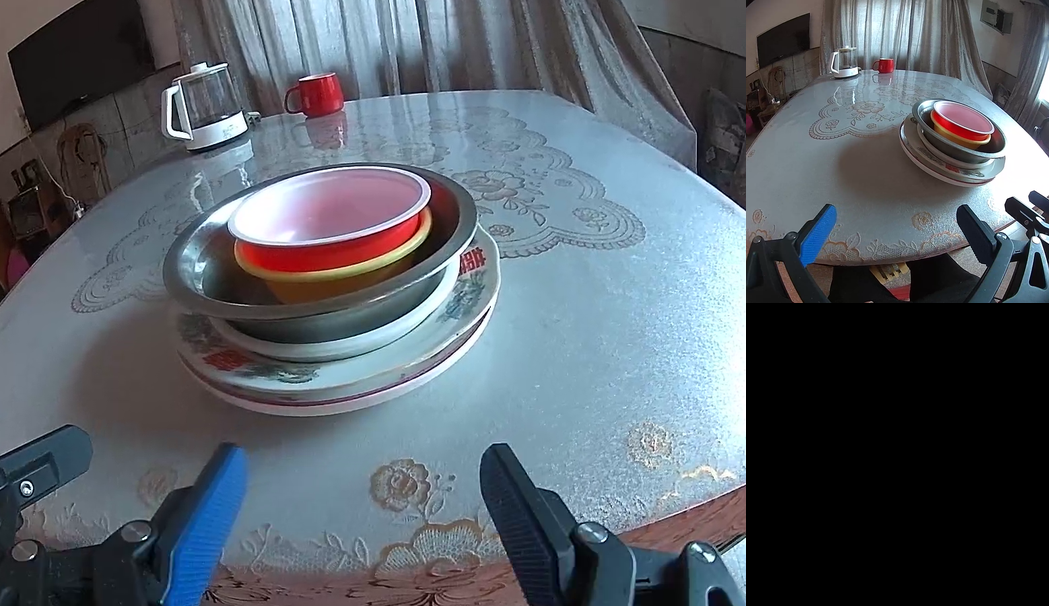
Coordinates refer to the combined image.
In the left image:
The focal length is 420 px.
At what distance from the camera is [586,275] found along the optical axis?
0.275 metres

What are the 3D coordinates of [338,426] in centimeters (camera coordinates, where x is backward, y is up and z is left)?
(-20.2, -6.2, 1.7)

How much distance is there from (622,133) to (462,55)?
1.462m

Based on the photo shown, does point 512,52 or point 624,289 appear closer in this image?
point 624,289

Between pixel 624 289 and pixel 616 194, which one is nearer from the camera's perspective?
pixel 624 289

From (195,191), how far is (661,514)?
623 mm

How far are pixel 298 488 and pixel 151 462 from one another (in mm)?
90

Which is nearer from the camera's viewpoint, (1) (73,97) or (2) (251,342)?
(2) (251,342)

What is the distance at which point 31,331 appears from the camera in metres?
0.328

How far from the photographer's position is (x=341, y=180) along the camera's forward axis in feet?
0.887

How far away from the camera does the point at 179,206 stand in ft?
1.690

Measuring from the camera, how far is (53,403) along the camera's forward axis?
238 millimetres

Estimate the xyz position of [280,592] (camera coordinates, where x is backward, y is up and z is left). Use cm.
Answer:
(-14.8, -12.8, 4.1)

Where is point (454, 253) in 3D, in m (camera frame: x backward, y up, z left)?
(-0.185, 0.023, -0.037)

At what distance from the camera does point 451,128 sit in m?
0.615

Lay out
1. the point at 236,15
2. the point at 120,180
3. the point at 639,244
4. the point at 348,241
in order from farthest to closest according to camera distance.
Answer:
the point at 120,180 → the point at 236,15 → the point at 639,244 → the point at 348,241

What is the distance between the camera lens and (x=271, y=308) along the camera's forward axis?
173 mm

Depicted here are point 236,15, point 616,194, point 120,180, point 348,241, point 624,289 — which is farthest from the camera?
point 120,180

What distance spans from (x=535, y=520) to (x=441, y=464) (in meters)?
0.102

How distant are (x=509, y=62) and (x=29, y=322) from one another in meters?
1.990

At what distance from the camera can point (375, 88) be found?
1.836 meters

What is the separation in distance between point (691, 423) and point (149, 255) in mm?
488

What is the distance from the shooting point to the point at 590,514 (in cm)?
14.2
